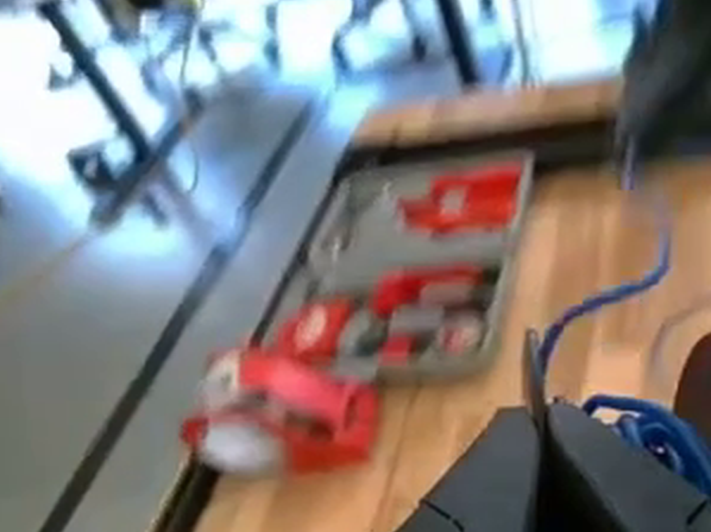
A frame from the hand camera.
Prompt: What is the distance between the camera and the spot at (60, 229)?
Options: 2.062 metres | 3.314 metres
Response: 3.314 metres

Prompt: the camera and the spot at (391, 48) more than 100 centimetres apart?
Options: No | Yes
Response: Yes

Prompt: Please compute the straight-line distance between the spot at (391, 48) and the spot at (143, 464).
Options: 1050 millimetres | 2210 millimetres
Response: 2210 millimetres

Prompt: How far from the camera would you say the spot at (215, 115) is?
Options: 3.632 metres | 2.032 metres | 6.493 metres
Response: 3.632 metres

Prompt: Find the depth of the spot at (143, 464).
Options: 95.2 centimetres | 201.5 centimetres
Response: 201.5 centimetres

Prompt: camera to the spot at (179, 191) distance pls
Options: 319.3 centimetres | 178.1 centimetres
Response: 319.3 centimetres

